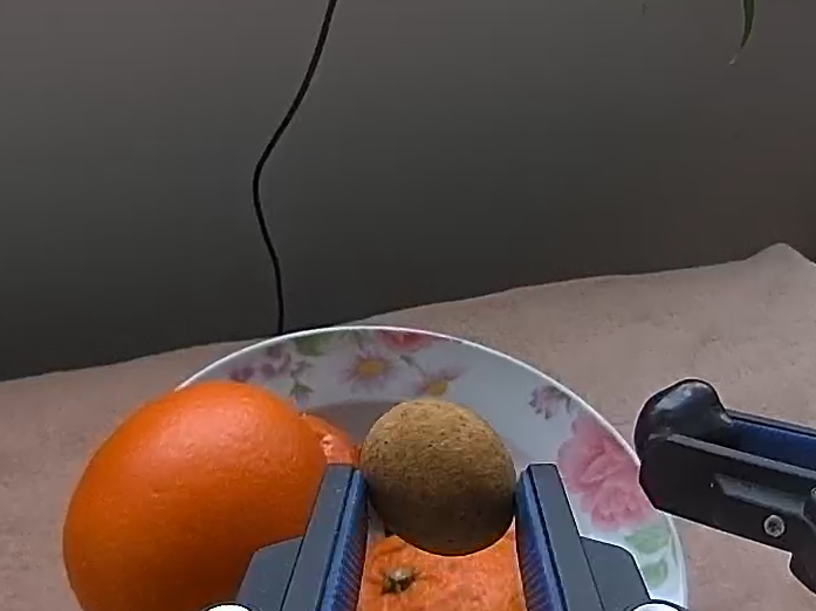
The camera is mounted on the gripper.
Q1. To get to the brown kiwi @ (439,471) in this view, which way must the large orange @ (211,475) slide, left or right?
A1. right

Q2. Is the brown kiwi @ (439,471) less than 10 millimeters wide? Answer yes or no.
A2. no

